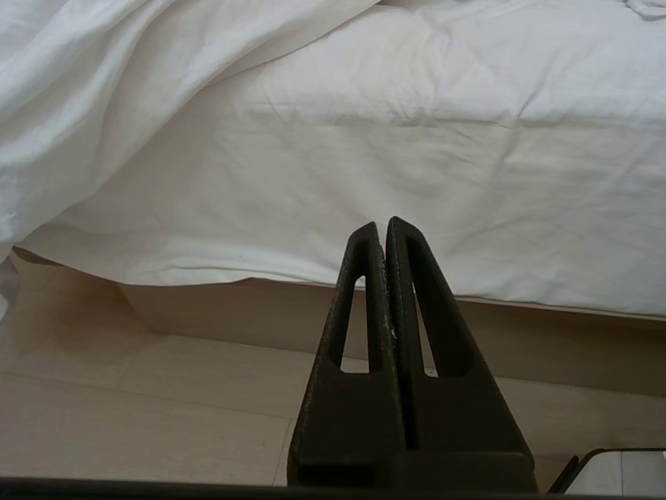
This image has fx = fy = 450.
Depth-wise, of point <31, 83> and the pale wooden floor located at <73, 402>, the nearer is point <31, 83>.
Looking through the camera, point <481, 148> is about 43.1 cm away.
Looking through the camera, point <448, 201> is about 47.2 cm away.
In camera coordinates, point <48, 196> has a depth of 40.6 cm.
From the lens, point <233, 78> is about 45.6 cm away.
In camera coordinates, point <431, 170> has a depth of 45.6 cm.
Point <456, 258> is at a depth of 51.1 cm.
